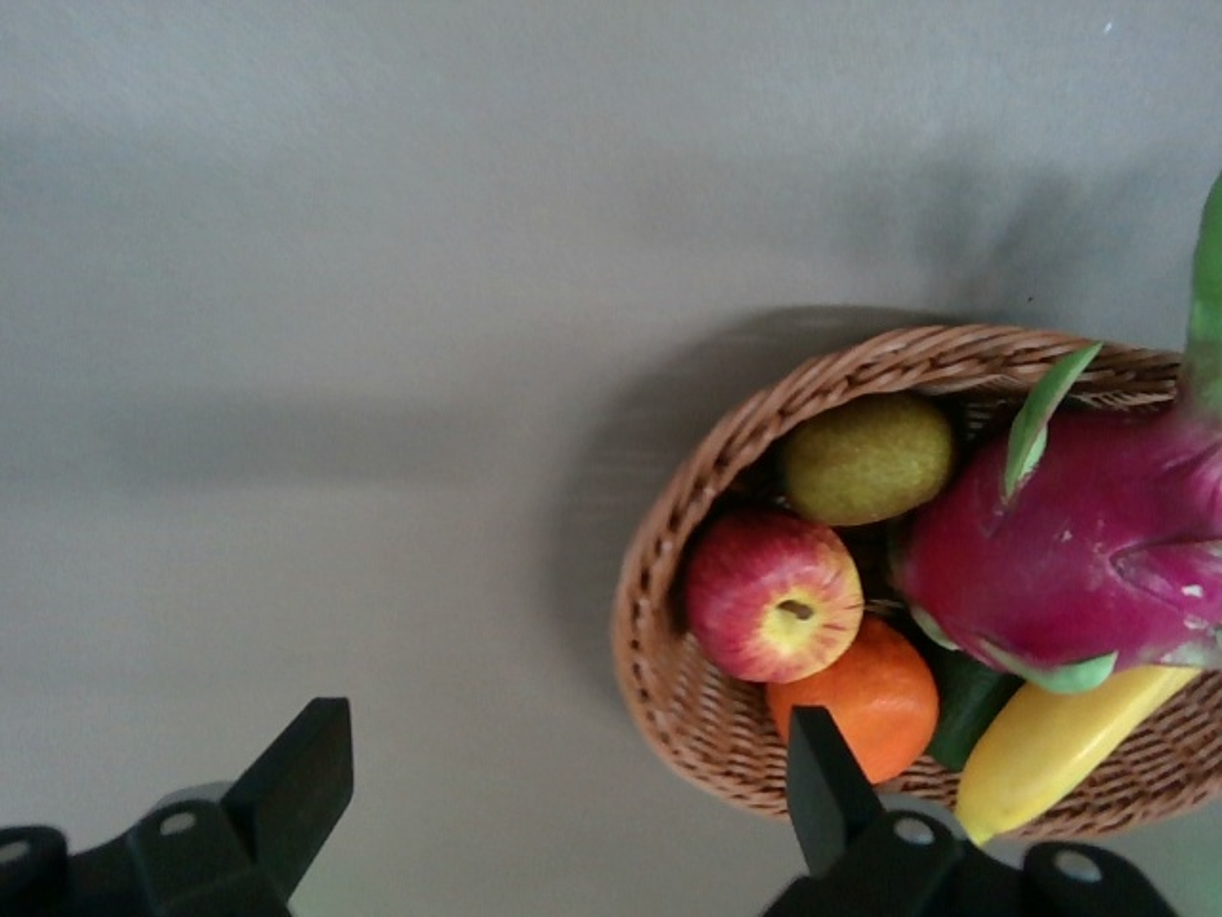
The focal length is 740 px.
(1) If you slide a sheet of paper up over the printed photo from its bottom edge, which of the apple or the green fruit near (867, 459) gets hidden first?
A) the apple B) the green fruit
Solution: A) the apple
(2) To bring the banana to the middle of the view, should the image content be dragged left or right?
A) right B) left
Solution: B) left
(3) When handing tools across in bottom-to-top image order, which of the apple or the green fruit near (867, 459) passes over first?
A) the apple B) the green fruit
Solution: A) the apple
(4) If the apple were pushed toward the right edge of the photo, would it get horizontally farther from the banana?
A) no B) yes
Solution: A) no
